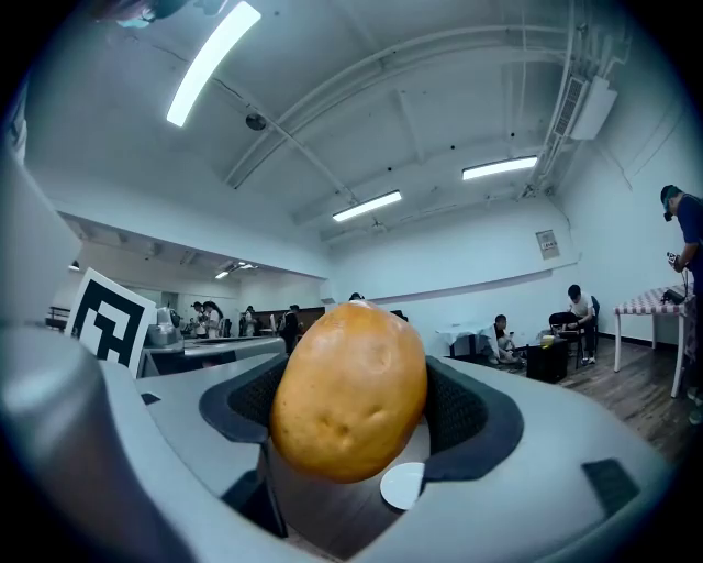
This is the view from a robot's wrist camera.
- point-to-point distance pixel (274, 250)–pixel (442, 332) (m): 3.58
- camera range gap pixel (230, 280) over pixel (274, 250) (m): 3.54
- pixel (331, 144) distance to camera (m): 2.20
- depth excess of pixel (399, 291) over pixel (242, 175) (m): 1.43
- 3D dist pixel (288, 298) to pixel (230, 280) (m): 3.70
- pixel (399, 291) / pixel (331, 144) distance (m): 3.28
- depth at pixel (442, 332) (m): 2.54
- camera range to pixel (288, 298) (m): 5.74
